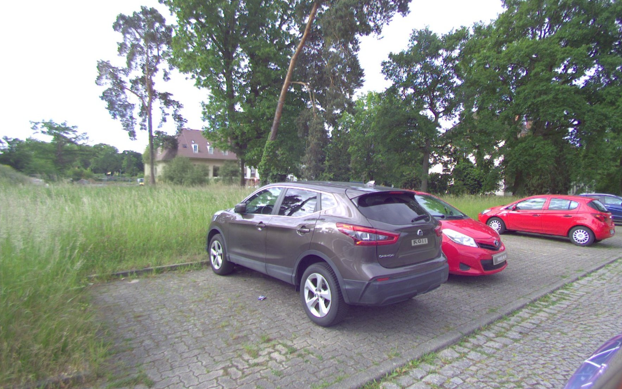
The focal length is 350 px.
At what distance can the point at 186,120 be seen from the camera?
43002 mm

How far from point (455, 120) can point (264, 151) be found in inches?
749

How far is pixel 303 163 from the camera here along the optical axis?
89.9ft

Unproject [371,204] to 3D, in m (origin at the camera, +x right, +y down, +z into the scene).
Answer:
(0.78, 0.13, 4.48)

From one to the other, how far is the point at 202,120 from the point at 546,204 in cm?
2925

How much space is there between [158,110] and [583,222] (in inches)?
1724

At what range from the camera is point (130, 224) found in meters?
6.55

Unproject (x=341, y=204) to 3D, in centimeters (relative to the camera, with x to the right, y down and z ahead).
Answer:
(35, 10, 395)

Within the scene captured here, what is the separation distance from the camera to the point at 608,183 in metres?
67.7

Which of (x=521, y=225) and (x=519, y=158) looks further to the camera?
(x=519, y=158)

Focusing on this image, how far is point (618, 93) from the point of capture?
107ft

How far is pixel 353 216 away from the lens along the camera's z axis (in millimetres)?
3701

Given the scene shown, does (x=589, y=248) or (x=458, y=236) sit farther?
(x=589, y=248)

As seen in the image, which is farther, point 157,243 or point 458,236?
point 157,243

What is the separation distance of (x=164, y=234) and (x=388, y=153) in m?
30.2

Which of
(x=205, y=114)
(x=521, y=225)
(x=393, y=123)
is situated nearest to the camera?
(x=521, y=225)

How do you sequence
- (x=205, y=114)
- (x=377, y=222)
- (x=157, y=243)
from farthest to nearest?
1. (x=205, y=114)
2. (x=157, y=243)
3. (x=377, y=222)

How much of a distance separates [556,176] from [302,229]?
198 feet

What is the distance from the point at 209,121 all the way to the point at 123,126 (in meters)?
16.2

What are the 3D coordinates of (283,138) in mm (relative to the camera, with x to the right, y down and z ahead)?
(-2366, -4707, 30353)

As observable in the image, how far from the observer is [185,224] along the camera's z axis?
8376mm

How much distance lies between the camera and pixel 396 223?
3.71 metres

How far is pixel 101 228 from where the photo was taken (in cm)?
704
